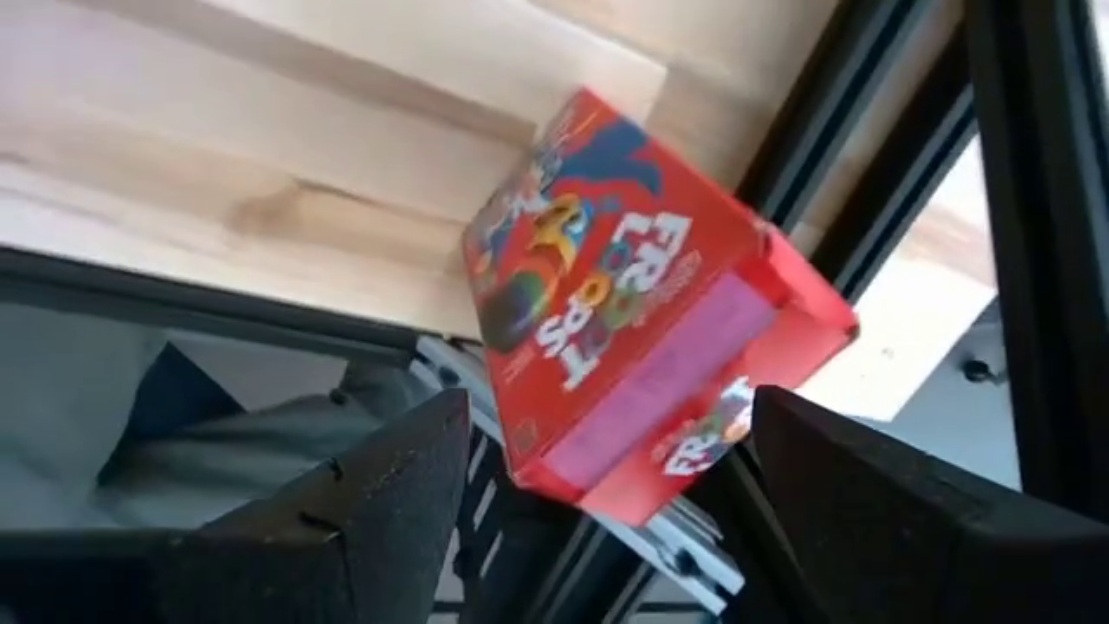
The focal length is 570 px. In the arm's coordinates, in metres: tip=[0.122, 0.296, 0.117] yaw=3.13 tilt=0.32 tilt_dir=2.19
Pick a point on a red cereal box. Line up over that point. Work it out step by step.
Red cereal box: pixel (643, 312)
Where the gripper would land: (619, 408)
Gap right in the image ~ 0.004 m
Gap up in the image ~ 0.019 m
Image right, in the arm's axes = (cos(yaw), sin(yaw)) = (cos(3.13), sin(3.13)) = (-1.000, 0.012)
Image up, in the arm's axes = (-sin(yaw), cos(yaw)) = (-0.012, -1.000)
Move = gap right * image right + gap up * image up = 0.004 * (-1.000, 0.012) + 0.019 * (-0.012, -1.000) = (-0.004, -0.019) m
Target = tip + move = (0.122, 0.296) + (-0.004, -0.019) = (0.118, 0.277) m
Length of the move = sqrt((-0.004)**2 + (-0.019)**2) = 0.019 m
Already lined up (within 0.02 m)? 0.019 < 0.02, so yes
